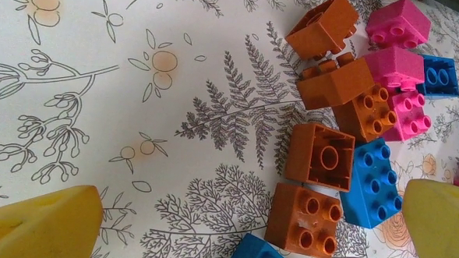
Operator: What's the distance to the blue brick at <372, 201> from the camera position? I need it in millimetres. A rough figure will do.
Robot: 181
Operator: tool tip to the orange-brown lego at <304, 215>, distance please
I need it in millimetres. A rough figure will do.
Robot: 76
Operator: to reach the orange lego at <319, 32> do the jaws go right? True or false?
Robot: true
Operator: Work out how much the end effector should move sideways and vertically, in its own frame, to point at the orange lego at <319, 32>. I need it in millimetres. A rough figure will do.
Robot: right: 40, up: 24
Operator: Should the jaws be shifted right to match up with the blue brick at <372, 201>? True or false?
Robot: true
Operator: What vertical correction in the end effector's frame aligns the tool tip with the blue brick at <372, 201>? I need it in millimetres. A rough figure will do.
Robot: down: 69
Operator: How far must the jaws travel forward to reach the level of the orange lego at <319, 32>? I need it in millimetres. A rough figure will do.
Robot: 99
